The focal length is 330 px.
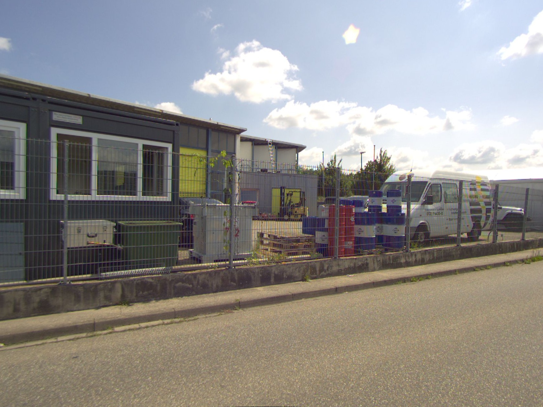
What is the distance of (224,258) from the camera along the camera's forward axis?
595 cm

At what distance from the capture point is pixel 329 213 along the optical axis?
7.55 meters

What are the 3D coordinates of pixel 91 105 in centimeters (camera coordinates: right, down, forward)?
(-295, -154, 545)

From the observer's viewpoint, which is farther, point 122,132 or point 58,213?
point 122,132

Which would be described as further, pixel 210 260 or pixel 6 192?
pixel 210 260

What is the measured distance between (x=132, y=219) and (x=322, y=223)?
4.47 metres

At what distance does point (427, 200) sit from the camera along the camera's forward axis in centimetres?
1055

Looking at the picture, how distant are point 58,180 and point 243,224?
3.33m

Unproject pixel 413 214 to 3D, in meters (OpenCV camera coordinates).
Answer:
(4.30, 0.33, 10.15)

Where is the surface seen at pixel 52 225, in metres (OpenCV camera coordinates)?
(-3.34, 0.32, 5.05)

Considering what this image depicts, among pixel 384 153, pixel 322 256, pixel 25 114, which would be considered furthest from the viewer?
pixel 384 153

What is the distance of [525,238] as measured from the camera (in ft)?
42.5

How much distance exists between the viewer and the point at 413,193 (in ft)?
28.8

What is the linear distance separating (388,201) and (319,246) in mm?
2388

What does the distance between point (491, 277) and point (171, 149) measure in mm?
7067

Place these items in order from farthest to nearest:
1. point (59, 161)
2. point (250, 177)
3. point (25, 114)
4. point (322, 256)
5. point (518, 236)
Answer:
point (250, 177) > point (518, 236) > point (322, 256) > point (25, 114) > point (59, 161)

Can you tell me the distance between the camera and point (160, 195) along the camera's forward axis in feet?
20.6

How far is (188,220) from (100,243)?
2.27 meters

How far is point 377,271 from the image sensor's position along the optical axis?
7266 millimetres

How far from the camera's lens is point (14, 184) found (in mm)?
4759

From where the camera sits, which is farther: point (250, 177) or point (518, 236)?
point (250, 177)

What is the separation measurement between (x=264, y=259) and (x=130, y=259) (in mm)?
2433

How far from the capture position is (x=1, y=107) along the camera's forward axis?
4.62 metres
